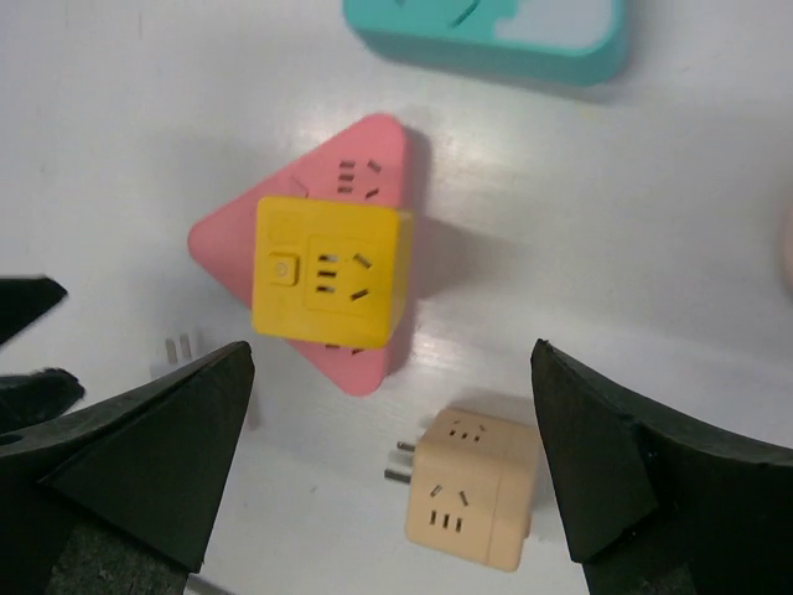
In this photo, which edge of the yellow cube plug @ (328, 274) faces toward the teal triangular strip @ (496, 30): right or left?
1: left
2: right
2
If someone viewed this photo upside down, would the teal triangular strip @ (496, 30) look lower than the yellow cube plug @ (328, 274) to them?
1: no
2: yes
2
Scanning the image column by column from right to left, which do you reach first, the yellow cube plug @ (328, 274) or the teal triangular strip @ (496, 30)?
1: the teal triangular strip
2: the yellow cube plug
1
